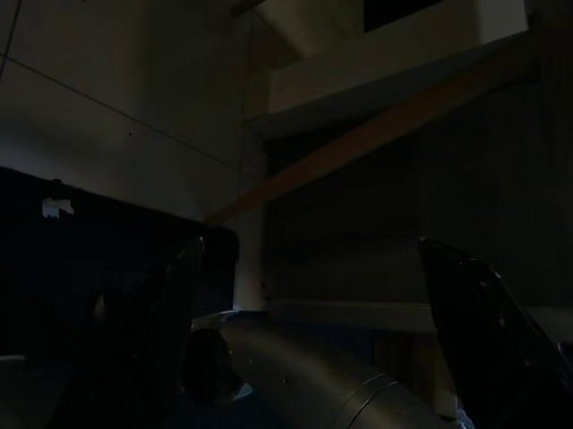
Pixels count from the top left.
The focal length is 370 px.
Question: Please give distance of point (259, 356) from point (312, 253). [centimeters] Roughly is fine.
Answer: 59

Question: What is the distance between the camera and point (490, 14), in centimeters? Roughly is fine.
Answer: 73

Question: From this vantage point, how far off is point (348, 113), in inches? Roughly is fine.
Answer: 38

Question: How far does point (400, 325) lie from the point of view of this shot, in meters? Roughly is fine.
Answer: 0.80

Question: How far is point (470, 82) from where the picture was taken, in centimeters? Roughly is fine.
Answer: 49

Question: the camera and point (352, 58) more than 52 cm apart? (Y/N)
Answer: Y

